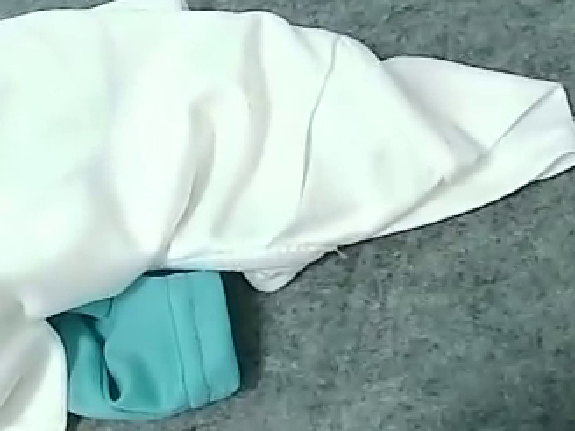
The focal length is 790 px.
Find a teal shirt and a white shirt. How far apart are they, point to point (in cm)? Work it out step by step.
Teal shirt: pixel (151, 346), depth: about 25.3 cm
White shirt: pixel (4, 197), depth: about 24.4 cm
Offset across the image: about 6.4 cm
Depth offset = 25.3 - 24.4 = 0.9 cm
Distance = sqrt(offset across the image^2 + depth offset^2) = sqrt(6.4^2 + 0.9^2) = 6.5 cm
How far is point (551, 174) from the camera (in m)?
0.250
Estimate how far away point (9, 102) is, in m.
0.259
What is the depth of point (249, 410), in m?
0.256
